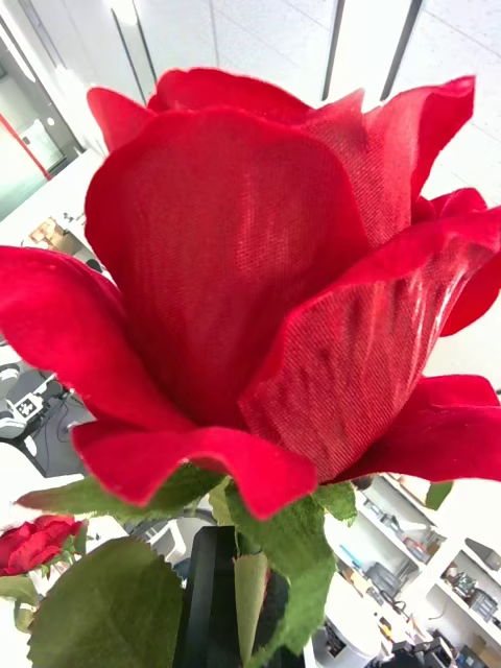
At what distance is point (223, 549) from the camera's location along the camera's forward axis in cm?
9.6

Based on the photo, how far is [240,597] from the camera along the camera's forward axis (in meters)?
0.084

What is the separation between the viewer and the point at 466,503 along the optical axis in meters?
4.730

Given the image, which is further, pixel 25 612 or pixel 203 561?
pixel 25 612

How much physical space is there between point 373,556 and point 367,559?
7.2 centimetres

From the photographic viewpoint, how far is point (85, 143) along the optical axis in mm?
6469

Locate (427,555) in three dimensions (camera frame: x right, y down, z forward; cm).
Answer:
(206.6, 256.1, 467.3)

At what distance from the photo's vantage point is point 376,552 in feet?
15.742

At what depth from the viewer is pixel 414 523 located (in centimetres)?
480.1

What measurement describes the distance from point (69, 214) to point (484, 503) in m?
6.802

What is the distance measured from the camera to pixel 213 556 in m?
0.094

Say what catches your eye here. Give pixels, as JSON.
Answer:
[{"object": "bloom", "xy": [262, 282]}]

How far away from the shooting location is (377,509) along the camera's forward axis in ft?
16.127

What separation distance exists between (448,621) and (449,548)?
84.2 cm

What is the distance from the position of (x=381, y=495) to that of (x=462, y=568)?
120.7cm

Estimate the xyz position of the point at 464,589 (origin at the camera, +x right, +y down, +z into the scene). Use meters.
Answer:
(2.510, 2.959, 4.686)

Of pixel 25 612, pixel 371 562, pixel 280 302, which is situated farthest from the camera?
pixel 371 562
